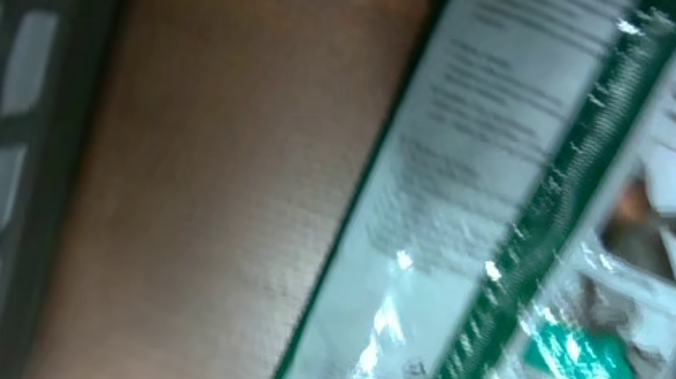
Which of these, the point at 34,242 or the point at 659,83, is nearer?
the point at 659,83

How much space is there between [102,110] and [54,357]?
0.104 metres

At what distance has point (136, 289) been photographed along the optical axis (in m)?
0.211

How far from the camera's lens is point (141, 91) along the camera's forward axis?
197mm

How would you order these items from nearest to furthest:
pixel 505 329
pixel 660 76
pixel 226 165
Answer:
pixel 660 76
pixel 505 329
pixel 226 165

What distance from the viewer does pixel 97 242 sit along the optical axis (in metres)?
0.210

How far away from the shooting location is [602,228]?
6.38 inches

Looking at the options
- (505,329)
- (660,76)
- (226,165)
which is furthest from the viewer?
(226,165)

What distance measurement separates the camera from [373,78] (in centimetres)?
18.2

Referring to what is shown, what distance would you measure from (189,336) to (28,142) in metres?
0.093

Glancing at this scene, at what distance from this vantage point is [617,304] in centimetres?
16.6

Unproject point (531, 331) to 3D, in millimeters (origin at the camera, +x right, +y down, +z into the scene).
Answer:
(67, 49, 171)

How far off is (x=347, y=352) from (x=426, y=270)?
42 mm

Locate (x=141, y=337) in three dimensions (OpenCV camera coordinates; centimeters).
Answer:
(-7.8, 6.0, 21.4)

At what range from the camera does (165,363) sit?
0.214m

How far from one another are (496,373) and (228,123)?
0.130 m

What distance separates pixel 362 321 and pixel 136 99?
11.3cm

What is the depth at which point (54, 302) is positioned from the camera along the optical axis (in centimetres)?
21.7

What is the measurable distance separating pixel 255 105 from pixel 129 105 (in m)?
0.046

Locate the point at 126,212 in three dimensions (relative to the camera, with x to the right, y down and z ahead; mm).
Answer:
(-79, 9, 206)

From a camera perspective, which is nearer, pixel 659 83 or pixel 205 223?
pixel 659 83

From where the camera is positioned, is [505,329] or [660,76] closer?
[660,76]

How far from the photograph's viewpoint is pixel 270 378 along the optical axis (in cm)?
20.7
